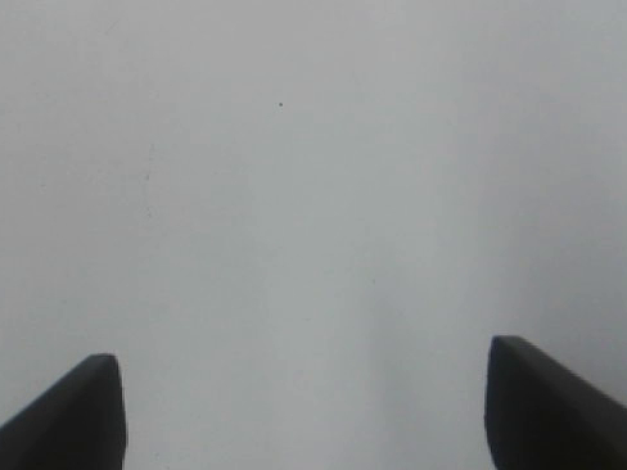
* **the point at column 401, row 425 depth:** 314 mm
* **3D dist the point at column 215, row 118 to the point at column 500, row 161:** 158 mm
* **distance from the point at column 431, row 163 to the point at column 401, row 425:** 137 mm
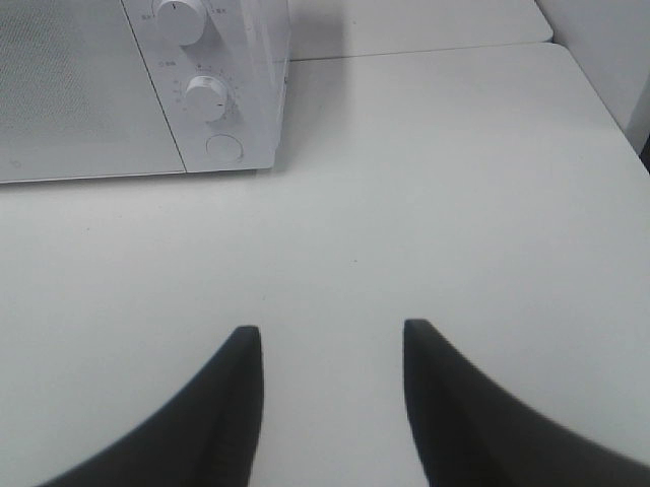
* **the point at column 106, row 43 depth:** 420 mm
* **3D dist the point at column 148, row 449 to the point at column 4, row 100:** 490 mm
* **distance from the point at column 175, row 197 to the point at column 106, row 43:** 165 mm
